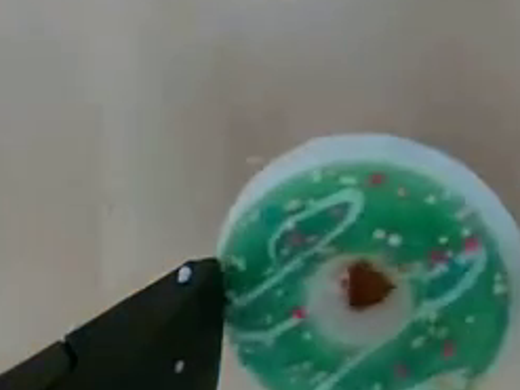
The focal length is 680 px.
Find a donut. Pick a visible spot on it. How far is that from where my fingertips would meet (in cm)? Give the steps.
Where the fingertips would meet: at (399, 272), depth ≈ 11.0 cm
Donut: at (369, 239), depth ≈ 10.3 cm
Forward = object depth - fingertip depth = 10.3 - 11.0 = -0.7 cm
Right of the fingertips ≈ -0.5 cm
Down from the fingertips ≈ -0.6 cm
Straight-line distance = √(forward² + right² + down²) = √((-0.7)² + (-0.5)² + (-0.6)²) = 1.0 cm
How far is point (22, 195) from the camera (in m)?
0.13
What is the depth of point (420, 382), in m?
0.11
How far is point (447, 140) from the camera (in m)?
0.11
